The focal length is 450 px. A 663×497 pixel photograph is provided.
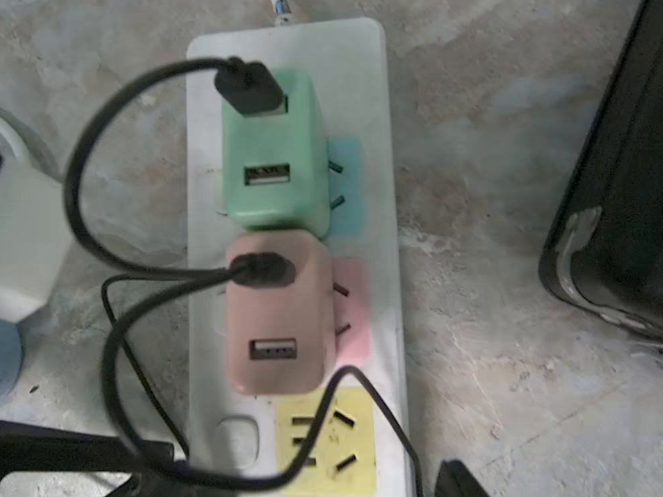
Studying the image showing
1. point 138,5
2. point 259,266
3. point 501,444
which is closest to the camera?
point 259,266

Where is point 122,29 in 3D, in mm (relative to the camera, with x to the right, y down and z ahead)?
(-99, -97, 204)

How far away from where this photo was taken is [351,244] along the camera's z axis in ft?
0.530

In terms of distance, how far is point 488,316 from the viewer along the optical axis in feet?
0.617

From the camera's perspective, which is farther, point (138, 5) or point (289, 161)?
point (138, 5)

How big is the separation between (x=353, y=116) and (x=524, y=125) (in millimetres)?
78

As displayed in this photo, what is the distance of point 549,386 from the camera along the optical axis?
18.5cm

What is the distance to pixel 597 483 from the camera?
182mm

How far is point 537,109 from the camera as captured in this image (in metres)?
0.194

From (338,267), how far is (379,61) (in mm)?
73

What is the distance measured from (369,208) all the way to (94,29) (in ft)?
0.516

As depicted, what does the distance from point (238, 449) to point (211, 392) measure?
2.0cm

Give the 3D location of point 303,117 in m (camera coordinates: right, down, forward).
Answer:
(-0.008, -0.033, 0.118)

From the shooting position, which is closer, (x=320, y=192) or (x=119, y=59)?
(x=320, y=192)

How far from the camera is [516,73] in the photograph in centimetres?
19.6

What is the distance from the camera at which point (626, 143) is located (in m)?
0.144

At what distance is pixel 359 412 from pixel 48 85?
19.6 cm

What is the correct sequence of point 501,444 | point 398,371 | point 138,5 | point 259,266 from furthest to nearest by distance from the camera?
point 138,5 → point 501,444 → point 398,371 → point 259,266

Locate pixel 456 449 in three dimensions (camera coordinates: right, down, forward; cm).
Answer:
(4.9, 7.4, 18.4)

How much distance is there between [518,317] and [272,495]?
11.3cm

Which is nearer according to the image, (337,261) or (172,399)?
(337,261)

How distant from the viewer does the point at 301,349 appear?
116 mm

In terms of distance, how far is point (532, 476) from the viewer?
183 millimetres
